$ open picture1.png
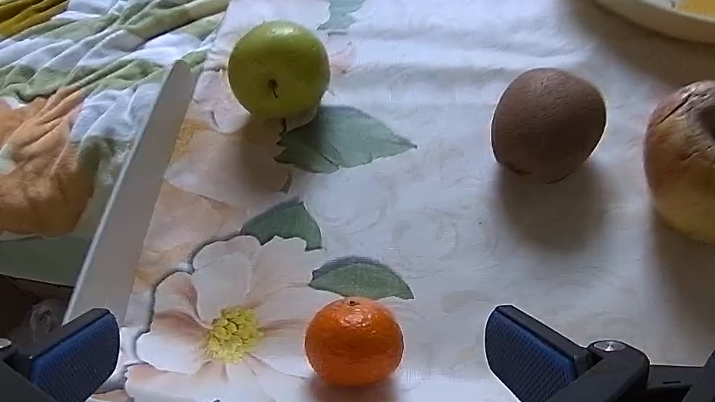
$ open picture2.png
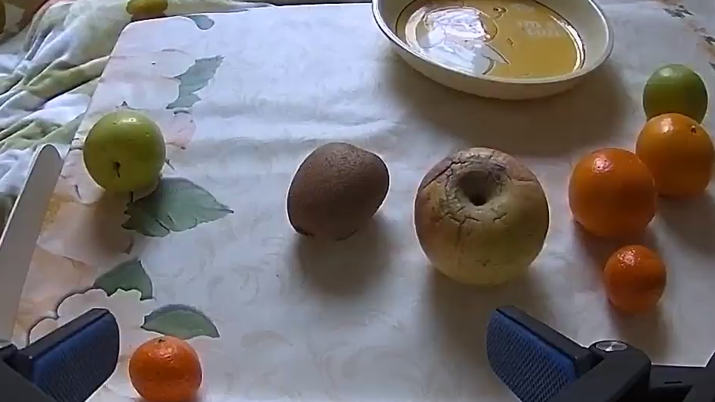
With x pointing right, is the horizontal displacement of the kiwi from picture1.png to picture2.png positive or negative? negative
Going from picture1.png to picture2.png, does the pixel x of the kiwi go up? no
